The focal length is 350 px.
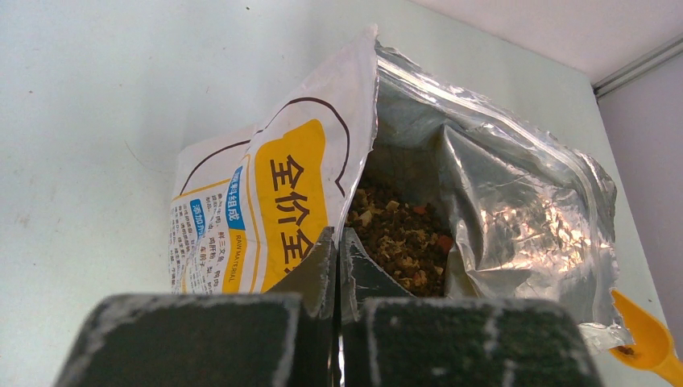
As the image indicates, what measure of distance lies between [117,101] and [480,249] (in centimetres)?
37.5

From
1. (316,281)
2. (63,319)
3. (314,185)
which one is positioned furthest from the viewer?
(63,319)

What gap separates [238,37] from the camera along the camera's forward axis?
445 millimetres

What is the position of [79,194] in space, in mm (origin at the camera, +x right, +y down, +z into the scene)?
(-244, 1, 317)

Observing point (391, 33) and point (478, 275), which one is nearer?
point (478, 275)

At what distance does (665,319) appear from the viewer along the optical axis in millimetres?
616

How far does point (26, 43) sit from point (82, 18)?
0.196 ft

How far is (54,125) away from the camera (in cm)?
32.7

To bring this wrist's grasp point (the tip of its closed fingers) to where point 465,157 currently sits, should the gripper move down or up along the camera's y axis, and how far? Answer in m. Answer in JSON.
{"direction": "up", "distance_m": 0.043}

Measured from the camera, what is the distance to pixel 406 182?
315 mm

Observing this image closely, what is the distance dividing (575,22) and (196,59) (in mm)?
704

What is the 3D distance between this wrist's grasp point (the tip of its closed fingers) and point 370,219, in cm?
16.4

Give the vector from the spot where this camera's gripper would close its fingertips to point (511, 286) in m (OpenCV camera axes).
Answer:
(0.105, 0.038, 0.063)

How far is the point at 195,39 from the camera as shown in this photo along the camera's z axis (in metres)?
0.419

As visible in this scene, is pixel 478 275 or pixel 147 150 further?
pixel 147 150

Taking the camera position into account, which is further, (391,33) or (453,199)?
(391,33)

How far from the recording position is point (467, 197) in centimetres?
23.6

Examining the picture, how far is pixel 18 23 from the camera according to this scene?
34.5 cm

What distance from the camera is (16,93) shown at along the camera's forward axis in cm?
32.4

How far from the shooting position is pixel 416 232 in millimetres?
311

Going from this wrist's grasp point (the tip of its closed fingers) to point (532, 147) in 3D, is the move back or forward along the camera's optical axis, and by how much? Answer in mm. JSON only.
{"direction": "forward", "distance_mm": 47}

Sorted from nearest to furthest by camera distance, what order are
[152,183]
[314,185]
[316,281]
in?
1. [316,281]
2. [314,185]
3. [152,183]

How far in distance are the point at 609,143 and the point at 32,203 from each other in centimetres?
96.4

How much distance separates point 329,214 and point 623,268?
0.705 meters

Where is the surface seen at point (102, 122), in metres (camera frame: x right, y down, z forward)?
(-0.243, -0.072, 0.346)

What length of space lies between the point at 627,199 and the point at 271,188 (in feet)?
2.893

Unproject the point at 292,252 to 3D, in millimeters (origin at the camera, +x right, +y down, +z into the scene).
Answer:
(-23, 27, 158)
